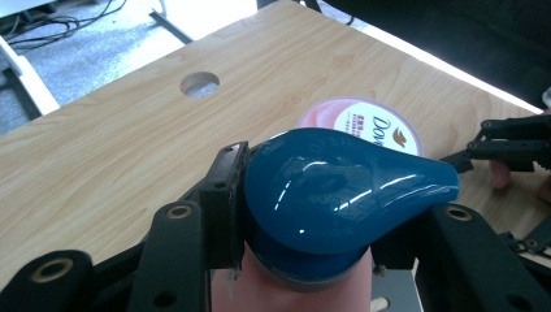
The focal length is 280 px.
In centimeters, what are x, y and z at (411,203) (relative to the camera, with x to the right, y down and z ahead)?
(3.6, 1.2, 7.4)

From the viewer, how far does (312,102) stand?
0.340 m

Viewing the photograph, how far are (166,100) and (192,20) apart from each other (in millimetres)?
1368

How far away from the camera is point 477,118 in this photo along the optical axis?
0.327 m

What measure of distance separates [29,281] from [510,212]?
33.3 cm

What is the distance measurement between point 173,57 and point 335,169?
0.379 m

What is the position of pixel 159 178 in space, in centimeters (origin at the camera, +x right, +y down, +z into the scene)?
(-11.4, 2.2, 27.6)

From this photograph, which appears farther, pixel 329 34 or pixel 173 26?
pixel 173 26

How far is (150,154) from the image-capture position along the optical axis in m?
0.293

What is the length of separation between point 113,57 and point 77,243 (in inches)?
54.62

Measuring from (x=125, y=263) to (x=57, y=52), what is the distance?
1.752 metres

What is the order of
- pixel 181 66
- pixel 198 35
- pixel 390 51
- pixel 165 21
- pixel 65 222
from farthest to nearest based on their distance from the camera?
pixel 165 21
pixel 198 35
pixel 390 51
pixel 181 66
pixel 65 222

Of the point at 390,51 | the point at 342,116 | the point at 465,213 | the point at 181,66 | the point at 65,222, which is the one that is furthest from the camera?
the point at 390,51

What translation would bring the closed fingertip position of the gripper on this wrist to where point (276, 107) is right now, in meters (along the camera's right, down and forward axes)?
(-0.009, -0.066, 0.221)

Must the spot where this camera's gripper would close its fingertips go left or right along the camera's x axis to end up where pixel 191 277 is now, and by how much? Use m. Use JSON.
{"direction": "left", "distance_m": 0.025}

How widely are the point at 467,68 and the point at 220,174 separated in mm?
1313

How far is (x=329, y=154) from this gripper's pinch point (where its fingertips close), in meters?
0.036

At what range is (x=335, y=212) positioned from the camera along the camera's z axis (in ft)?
0.231

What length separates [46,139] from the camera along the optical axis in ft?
0.994

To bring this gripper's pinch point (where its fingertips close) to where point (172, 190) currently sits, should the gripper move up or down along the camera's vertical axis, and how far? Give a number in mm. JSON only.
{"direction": "down", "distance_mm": 25}

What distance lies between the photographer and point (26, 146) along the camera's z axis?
298mm

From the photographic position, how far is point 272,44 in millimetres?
409

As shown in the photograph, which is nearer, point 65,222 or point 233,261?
point 233,261

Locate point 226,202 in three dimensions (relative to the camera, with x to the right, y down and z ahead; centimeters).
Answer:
(-1.3, 1.2, 7.5)

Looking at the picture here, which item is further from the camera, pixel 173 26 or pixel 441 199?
pixel 173 26

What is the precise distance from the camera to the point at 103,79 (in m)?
1.255

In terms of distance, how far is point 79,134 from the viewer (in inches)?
12.13
